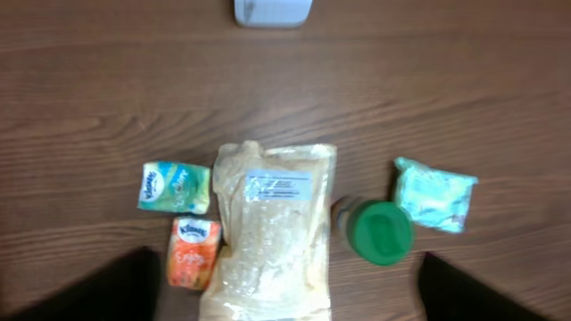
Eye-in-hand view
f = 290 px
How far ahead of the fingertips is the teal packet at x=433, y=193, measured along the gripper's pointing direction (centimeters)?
24.4 centimeters.
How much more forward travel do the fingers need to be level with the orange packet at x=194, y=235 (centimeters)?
18.2 centimeters.
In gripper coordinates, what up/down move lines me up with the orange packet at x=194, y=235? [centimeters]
14.4 centimeters down.
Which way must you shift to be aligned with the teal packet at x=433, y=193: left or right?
Right.
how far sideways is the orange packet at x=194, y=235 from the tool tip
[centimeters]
10.2 centimeters left.
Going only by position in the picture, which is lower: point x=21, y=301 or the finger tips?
Point x=21, y=301.
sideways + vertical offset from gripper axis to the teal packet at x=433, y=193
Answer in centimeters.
18.8 centimeters right, 12.7 centimeters down.
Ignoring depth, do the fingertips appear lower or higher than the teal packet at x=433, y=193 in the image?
Lower.
